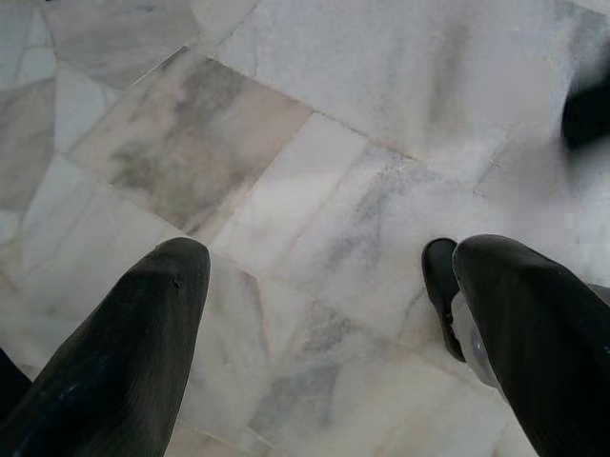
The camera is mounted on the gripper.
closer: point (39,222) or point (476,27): point (476,27)
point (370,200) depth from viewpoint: 63.2 cm
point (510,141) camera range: 59.6 cm
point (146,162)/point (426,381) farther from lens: point (146,162)
